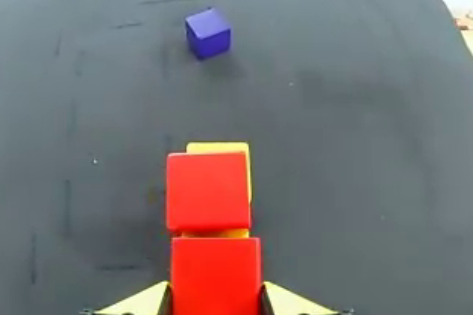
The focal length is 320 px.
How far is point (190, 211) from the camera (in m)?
0.110
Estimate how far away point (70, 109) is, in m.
0.269
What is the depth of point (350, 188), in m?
0.244
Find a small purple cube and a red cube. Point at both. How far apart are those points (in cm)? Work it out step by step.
Small purple cube: pixel (208, 31), depth ≈ 26.0 cm
Red cube: pixel (216, 271), depth ≈ 10.1 cm
Difference across the image ≈ 15.2 cm
Depth difference = 26.0 − 10.1 = 15.9 cm
Distance = √(difference across the image² + depth difference²) = √(15.2² + 15.9²) = 22.0 cm
